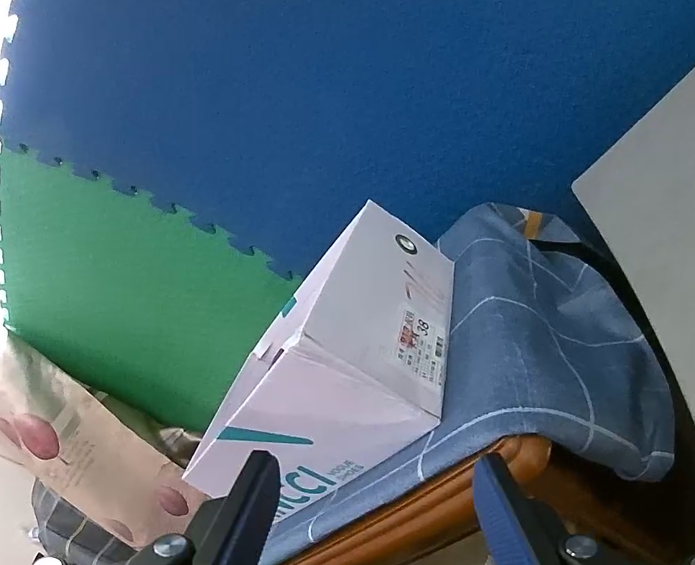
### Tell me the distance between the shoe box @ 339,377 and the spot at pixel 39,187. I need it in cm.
72.8 cm

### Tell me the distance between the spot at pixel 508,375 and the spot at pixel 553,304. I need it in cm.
17.7 cm

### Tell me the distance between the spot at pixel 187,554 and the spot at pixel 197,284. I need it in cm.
74.5 cm

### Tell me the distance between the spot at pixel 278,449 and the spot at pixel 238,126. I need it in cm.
44.6 cm

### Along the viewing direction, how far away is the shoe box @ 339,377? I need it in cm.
28.5 cm

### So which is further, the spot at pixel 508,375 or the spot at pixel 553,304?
The spot at pixel 553,304

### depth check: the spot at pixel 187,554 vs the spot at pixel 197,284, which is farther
The spot at pixel 197,284

